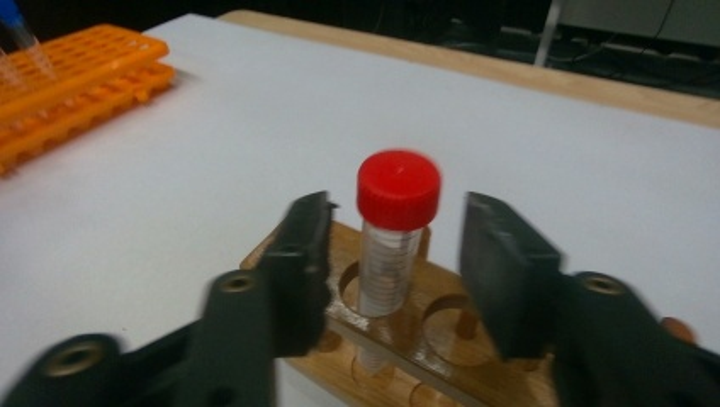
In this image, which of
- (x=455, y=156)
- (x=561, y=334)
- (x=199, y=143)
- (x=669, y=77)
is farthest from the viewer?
(x=669, y=77)

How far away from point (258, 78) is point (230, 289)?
39.2cm

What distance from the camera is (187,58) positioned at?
0.467 metres

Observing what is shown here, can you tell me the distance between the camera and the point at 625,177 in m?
0.273

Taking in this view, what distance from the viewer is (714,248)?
224 mm

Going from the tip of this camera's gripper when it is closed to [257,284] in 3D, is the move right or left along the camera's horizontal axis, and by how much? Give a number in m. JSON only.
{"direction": "left", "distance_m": 0.028}

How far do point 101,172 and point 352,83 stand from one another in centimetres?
25.0

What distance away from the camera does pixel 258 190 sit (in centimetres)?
28.3

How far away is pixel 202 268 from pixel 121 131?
8.27 inches

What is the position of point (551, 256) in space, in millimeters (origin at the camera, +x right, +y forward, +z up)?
(35, 68, -10)

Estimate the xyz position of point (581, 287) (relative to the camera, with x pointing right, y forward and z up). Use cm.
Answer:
(4.1, 6.7, -1.5)

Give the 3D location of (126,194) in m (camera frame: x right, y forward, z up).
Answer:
(-0.182, 0.287, 0.007)

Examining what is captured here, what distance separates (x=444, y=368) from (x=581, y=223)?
0.192m

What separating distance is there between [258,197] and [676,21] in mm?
1678

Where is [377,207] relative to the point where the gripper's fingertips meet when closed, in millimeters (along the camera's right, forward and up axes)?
(-5, -27, 5)

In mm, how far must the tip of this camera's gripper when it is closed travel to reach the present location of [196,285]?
162

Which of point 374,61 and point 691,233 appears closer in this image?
point 691,233

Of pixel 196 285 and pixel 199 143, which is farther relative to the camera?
pixel 199 143

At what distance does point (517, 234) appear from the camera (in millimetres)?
76

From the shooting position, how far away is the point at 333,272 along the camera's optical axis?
122mm

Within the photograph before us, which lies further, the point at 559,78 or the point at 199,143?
the point at 559,78

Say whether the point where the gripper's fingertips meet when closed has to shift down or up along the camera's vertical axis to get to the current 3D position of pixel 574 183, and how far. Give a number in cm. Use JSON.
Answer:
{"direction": "up", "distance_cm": 2.1}

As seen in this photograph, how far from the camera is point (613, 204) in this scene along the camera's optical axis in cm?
25.4

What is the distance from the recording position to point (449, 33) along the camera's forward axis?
2028mm

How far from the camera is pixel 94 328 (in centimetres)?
20.7

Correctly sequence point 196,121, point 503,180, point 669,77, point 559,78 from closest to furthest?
point 503,180 → point 196,121 → point 559,78 → point 669,77

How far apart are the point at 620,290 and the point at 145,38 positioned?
47.1 centimetres
